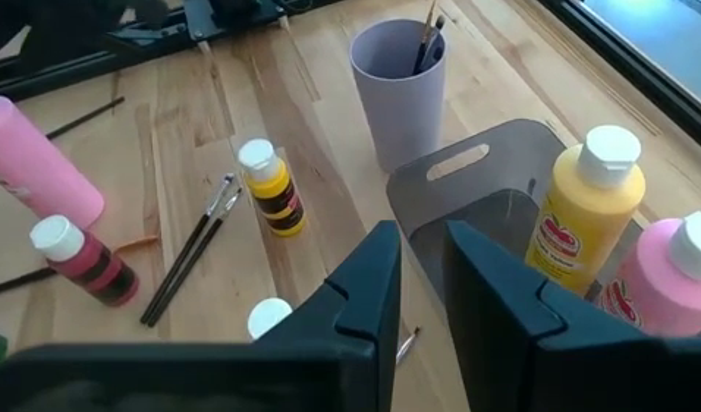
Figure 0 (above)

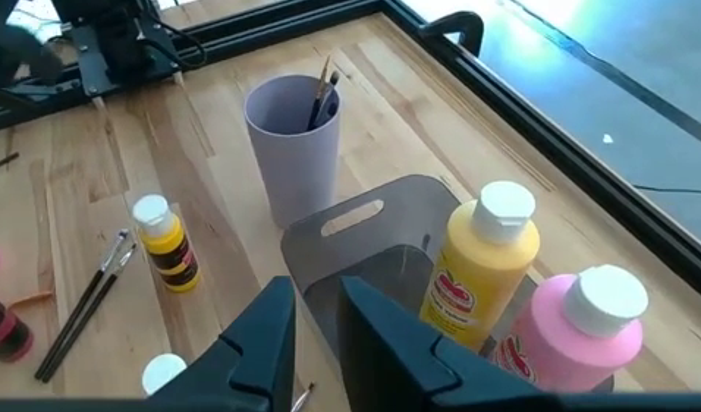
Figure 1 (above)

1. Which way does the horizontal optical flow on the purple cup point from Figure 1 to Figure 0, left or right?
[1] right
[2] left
1
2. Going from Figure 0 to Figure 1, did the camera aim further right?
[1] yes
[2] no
1
